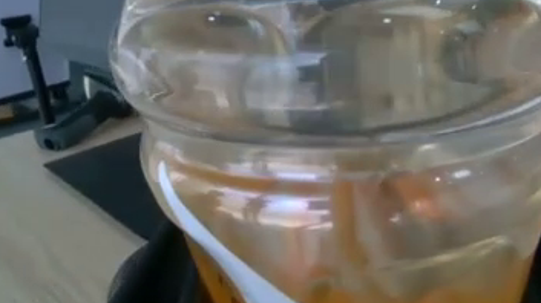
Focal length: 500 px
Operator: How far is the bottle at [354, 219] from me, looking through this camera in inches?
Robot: 2.7 in
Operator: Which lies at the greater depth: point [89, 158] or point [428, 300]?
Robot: point [89, 158]
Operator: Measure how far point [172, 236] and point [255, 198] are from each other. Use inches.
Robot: 1.3 in
